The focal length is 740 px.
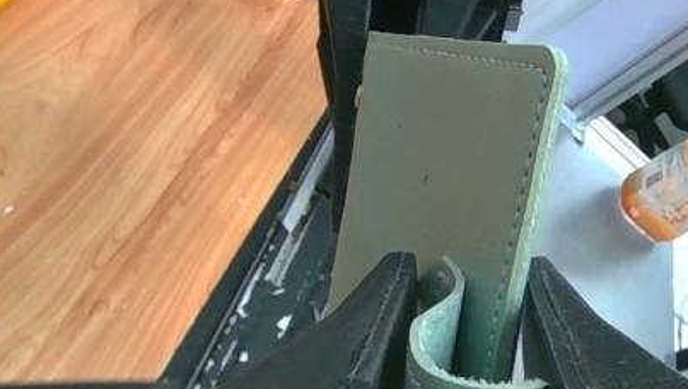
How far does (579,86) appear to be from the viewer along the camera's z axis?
3.136 feet

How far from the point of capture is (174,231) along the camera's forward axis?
1.852 feet

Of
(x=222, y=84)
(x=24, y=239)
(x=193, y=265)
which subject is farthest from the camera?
(x=222, y=84)

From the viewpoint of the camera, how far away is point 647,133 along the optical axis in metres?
2.638

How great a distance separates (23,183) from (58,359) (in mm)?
119

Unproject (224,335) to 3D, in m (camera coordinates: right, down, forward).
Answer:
(-0.082, 0.099, 0.550)

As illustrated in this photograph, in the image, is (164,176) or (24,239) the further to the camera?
(164,176)

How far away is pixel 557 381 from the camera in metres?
0.087

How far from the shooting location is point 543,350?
0.100 meters

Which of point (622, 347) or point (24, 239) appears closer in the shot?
point (622, 347)

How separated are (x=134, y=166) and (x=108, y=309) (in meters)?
0.112

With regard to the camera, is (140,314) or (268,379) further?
(140,314)

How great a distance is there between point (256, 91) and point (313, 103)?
0.190ft

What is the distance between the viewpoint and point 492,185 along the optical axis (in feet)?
0.423

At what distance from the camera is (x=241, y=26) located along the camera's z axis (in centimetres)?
69.9

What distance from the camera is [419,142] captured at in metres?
0.147

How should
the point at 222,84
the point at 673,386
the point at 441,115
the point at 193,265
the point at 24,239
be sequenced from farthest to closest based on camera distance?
the point at 222,84
the point at 193,265
the point at 24,239
the point at 441,115
the point at 673,386

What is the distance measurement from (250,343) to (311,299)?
0.067 m

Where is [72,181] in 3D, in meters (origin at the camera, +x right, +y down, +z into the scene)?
(-0.181, -0.009, 0.539)

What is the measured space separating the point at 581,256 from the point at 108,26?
1.812 feet

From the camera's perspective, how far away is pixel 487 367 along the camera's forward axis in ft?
0.410

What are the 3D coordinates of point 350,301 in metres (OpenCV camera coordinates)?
(0.001, 0.016, 0.114)

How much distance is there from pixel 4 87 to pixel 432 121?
472mm
